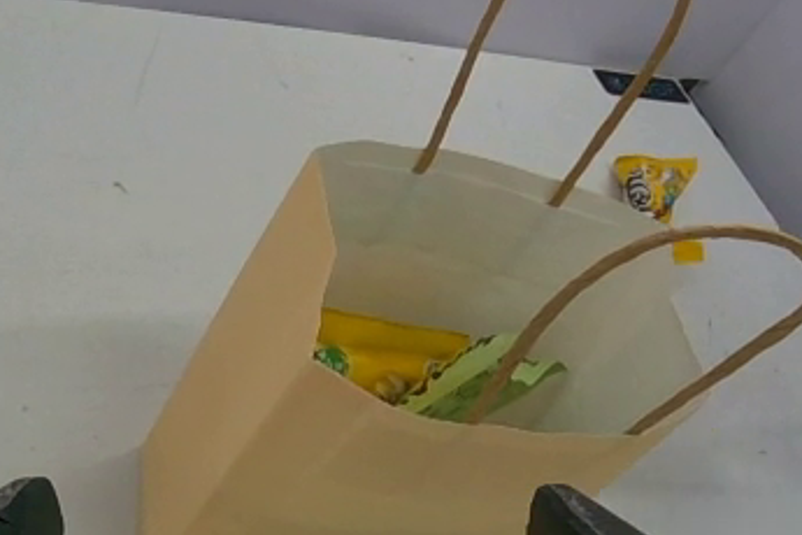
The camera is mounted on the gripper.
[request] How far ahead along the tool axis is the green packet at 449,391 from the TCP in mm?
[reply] It's 132 millimeters.
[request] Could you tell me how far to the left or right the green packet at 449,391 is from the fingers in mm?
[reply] 51 millimeters right.
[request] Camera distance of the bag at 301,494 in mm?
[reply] The bag sits about 306 millimeters away.
